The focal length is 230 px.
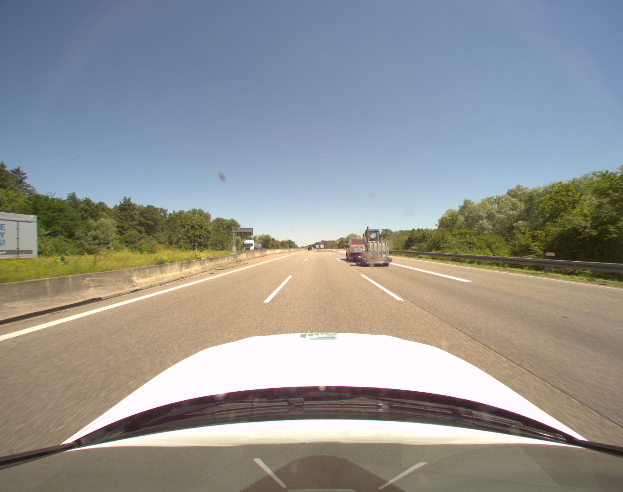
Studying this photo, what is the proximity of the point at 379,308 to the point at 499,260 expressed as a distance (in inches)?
495

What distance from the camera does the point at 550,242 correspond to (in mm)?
13916

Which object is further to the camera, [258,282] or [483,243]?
[483,243]

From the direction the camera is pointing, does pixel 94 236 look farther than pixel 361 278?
Yes

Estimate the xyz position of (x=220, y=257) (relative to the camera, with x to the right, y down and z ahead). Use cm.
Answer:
(-784, 106, 1916)

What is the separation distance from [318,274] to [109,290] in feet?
27.7

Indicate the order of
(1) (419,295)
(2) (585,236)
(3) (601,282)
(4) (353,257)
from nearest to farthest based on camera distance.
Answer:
(1) (419,295) < (3) (601,282) < (2) (585,236) < (4) (353,257)

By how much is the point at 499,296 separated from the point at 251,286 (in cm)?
813

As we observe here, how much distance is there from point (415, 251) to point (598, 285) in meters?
23.5

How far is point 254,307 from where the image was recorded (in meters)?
5.77

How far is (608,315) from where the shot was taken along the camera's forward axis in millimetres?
4832

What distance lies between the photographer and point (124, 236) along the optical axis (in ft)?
227

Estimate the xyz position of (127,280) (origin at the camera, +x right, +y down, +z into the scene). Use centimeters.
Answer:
(-675, 127, 834)

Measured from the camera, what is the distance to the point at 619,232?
1026cm

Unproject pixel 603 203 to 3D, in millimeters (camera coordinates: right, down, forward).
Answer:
(15398, -2167, 12466)

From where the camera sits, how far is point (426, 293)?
282 inches

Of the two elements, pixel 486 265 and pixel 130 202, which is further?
pixel 130 202

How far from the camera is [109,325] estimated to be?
454 centimetres

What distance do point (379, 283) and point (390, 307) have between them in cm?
376

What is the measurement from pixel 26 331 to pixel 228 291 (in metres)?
4.36

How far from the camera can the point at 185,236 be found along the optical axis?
197 ft

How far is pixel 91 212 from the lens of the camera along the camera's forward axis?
5589 centimetres

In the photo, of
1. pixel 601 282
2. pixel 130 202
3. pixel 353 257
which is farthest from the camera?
pixel 130 202
